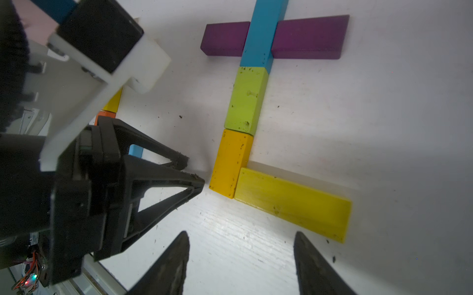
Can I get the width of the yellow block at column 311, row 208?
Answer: 0.029 m
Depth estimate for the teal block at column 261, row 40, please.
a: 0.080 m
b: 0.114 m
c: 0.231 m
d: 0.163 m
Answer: d
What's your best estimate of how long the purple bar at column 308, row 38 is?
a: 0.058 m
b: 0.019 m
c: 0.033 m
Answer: a
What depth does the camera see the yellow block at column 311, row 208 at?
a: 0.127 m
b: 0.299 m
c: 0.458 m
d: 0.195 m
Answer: a
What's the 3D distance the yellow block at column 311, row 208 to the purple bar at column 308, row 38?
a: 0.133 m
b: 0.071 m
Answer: a
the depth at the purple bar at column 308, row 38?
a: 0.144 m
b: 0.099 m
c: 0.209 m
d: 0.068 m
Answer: a
